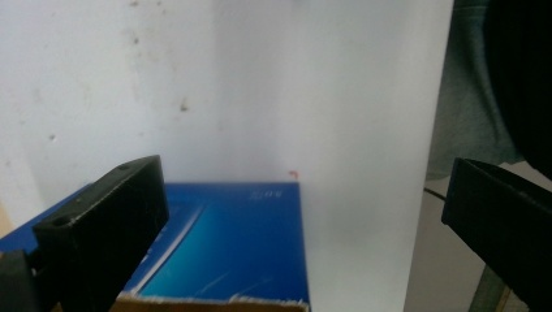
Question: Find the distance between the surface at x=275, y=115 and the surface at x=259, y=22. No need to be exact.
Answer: 9 cm

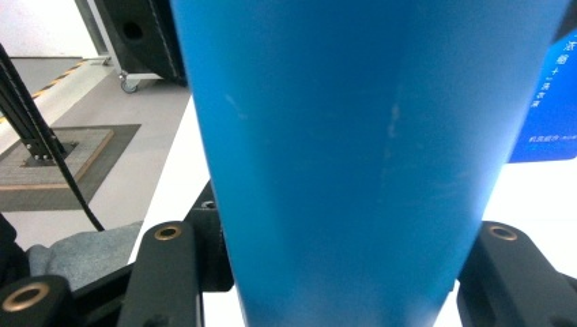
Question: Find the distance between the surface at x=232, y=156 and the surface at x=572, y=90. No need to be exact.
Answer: 29 cm

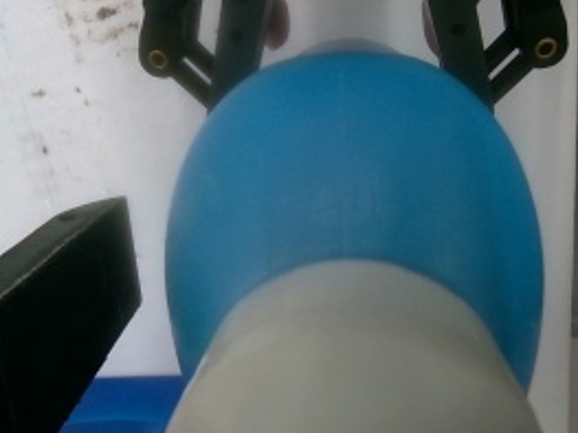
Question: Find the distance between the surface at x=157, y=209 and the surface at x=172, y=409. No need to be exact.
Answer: 12 cm

